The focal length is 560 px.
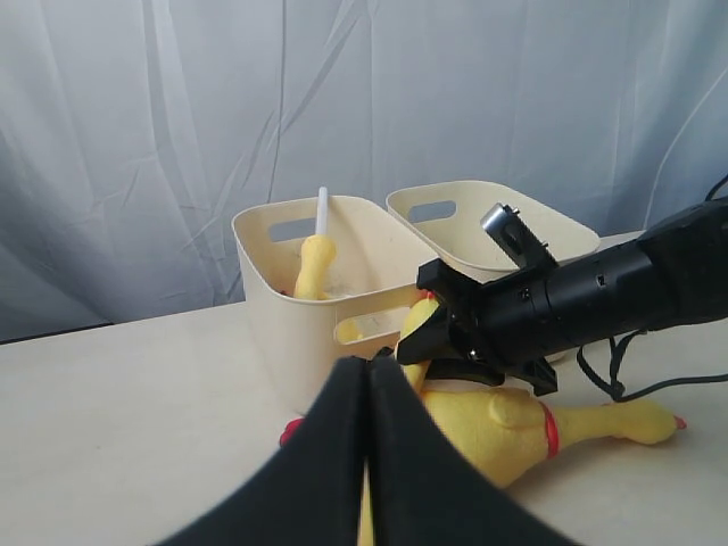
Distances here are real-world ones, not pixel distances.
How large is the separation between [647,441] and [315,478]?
1.770ft

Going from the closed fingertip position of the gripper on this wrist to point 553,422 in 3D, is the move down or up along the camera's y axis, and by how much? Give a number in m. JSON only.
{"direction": "down", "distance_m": 0.115}

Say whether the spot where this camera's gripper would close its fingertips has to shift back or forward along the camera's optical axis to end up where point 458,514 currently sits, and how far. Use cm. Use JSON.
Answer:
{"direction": "back", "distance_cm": 5.5}

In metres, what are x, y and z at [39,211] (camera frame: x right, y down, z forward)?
(-0.445, -0.050, 0.779)

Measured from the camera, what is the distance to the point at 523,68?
0.89 m

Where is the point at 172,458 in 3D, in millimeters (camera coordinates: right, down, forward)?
(-170, 189, 505)

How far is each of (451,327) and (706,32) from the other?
35.02 inches

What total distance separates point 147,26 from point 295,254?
0.33 m

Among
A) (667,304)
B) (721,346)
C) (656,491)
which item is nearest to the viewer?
(667,304)

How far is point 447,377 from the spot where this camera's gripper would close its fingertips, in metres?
0.33

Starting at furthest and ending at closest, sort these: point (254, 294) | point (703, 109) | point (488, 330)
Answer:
1. point (703, 109)
2. point (254, 294)
3. point (488, 330)

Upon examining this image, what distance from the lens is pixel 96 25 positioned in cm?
67.8

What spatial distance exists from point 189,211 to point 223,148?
10.7 cm

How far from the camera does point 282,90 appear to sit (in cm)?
78.0

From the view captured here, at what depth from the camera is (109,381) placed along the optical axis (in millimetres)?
597

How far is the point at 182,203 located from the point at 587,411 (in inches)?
23.19

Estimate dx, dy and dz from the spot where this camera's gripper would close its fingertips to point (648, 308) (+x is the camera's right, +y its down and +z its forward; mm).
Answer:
(161, 3, 202)

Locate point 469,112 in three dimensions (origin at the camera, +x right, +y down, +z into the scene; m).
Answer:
(0.172, -0.218, 0.902)

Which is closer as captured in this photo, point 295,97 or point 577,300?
point 577,300

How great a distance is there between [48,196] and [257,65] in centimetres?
33.4

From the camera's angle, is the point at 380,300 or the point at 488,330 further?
the point at 380,300

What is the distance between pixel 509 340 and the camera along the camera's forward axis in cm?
37.2

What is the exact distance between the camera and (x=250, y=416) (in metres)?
0.55

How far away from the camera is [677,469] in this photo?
1.662 ft

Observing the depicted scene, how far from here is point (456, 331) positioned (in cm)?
38.9

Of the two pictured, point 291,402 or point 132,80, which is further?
point 132,80

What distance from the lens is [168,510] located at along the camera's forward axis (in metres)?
0.46
